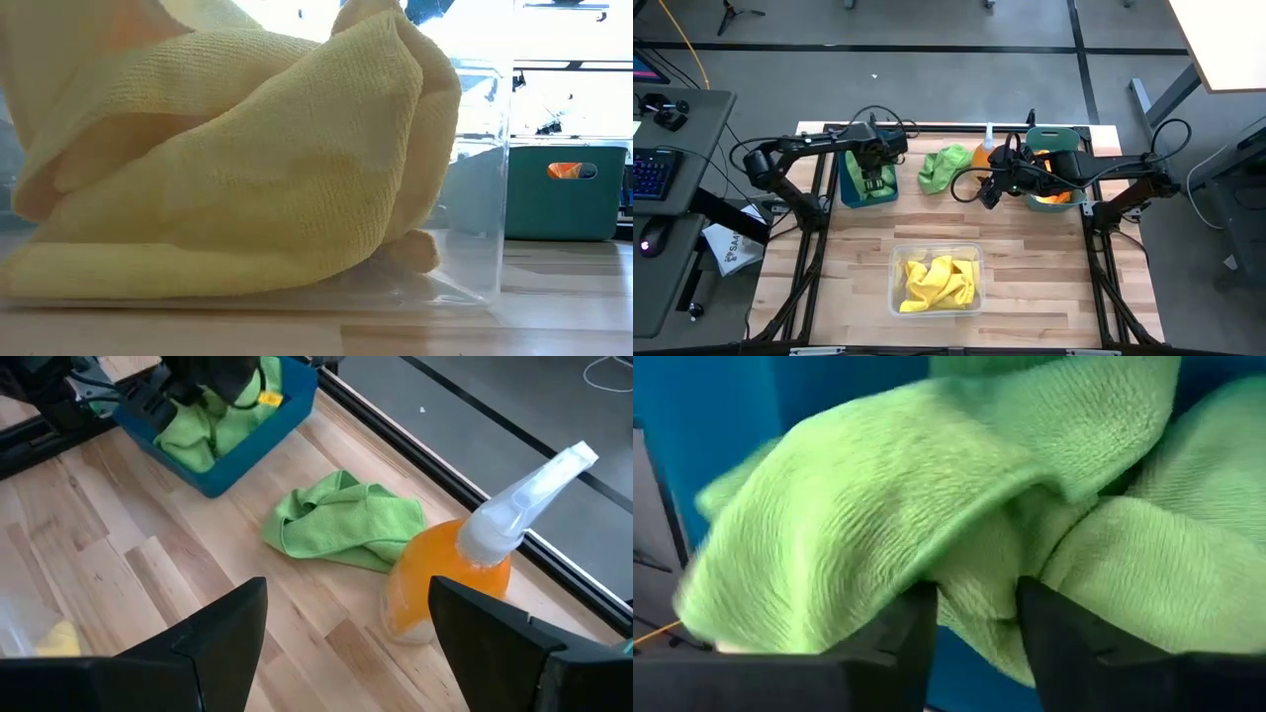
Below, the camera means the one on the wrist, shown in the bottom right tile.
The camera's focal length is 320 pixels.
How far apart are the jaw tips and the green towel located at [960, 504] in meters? 0.036 m.
